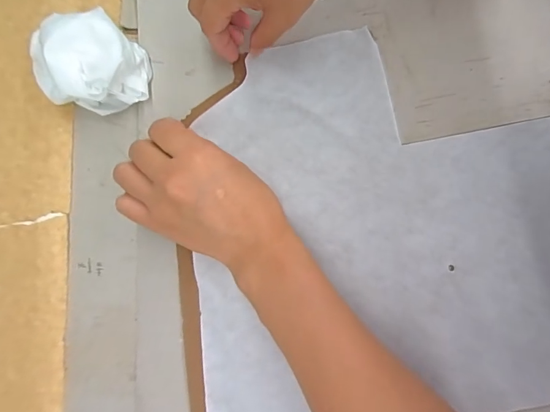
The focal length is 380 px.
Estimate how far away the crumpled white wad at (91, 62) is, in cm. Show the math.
Edge pixels: (31, 61), (150, 61)
Real span ≈ 9.5 cm
Span in the image = 150 - 31 = 119 px
Depth = focal length × real span / span in the image = 380 × 9.5 / 119 = 30.3 cm
